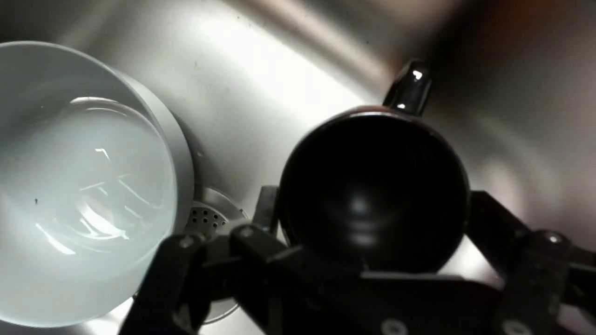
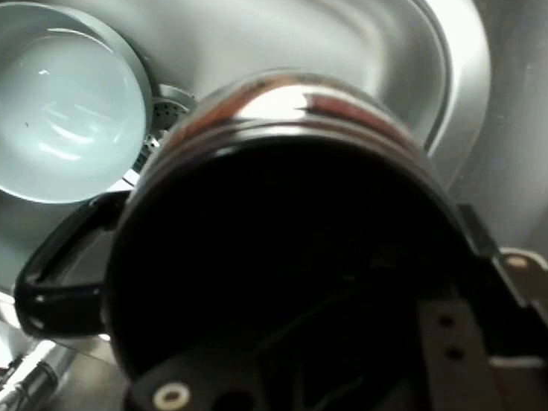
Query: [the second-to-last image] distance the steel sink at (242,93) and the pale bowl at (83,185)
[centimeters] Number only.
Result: 15.0
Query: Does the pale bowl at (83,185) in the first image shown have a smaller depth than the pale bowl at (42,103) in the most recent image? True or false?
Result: true
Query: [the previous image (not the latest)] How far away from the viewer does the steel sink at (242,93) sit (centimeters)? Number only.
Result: 26.2
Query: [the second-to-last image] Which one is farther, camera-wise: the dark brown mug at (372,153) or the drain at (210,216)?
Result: drain
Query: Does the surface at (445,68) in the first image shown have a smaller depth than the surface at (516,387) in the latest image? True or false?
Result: false
